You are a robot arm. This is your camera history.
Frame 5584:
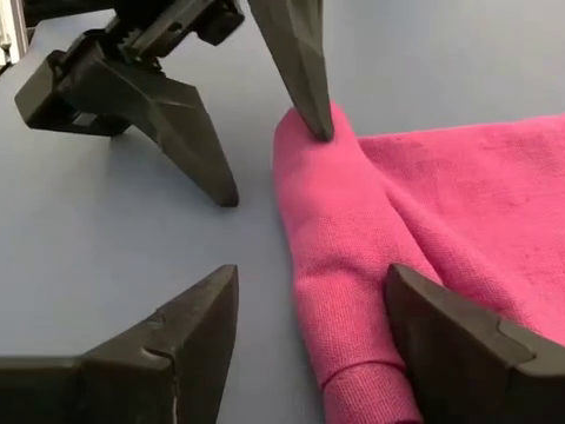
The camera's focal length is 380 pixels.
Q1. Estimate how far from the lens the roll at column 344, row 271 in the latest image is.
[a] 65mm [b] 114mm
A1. [b]

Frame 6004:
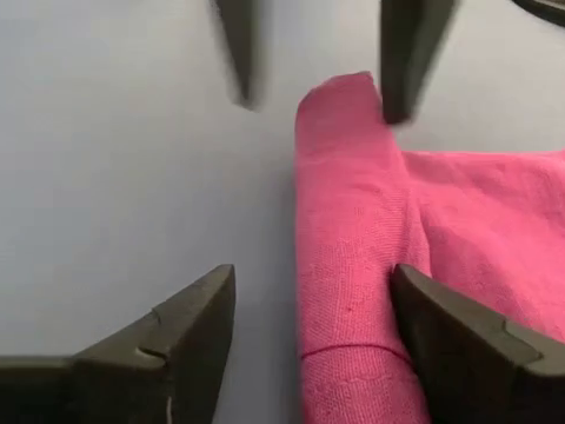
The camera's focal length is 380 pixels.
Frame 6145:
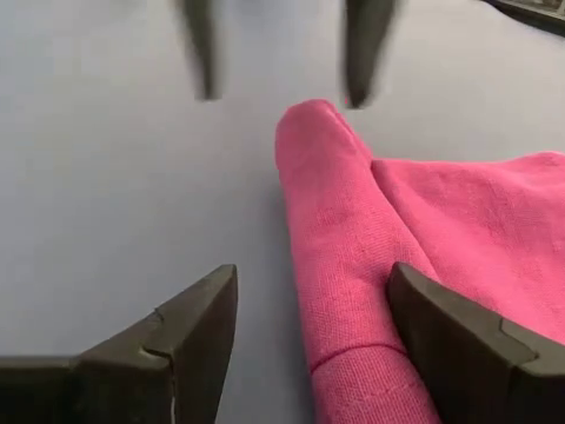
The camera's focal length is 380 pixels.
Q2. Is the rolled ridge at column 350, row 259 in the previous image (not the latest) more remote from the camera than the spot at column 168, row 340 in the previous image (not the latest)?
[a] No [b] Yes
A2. [b]

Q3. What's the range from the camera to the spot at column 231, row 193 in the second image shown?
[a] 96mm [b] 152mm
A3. [b]

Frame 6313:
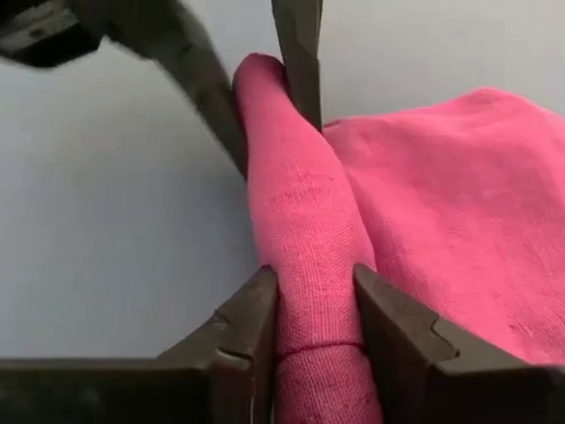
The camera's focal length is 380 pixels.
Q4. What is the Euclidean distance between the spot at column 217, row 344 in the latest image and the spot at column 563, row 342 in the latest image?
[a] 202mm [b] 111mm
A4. [b]

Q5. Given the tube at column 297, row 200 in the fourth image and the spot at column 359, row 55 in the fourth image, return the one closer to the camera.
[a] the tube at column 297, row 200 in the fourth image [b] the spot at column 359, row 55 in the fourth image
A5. [a]

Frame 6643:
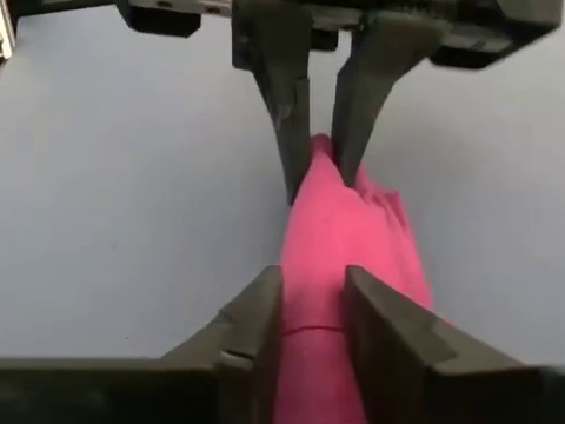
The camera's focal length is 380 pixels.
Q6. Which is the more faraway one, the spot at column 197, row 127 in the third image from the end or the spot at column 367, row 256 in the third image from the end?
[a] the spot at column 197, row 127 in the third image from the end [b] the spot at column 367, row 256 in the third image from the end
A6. [a]

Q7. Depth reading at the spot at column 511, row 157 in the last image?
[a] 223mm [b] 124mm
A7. [a]

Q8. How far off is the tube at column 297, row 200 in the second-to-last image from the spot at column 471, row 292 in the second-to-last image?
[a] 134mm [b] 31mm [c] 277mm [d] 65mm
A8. [d]

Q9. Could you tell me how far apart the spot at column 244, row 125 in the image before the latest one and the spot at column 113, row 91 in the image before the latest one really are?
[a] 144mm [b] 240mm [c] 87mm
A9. [c]

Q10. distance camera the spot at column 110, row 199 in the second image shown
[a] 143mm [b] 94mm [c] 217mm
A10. [a]

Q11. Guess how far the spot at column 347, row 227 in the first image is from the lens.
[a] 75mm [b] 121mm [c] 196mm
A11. [b]

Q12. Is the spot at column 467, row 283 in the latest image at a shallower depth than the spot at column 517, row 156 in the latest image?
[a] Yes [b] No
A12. [a]

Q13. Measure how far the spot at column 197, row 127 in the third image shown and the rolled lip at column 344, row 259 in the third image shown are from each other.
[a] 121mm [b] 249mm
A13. [a]

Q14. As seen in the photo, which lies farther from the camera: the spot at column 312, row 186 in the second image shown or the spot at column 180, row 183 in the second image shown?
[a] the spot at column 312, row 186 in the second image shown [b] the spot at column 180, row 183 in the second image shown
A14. [b]

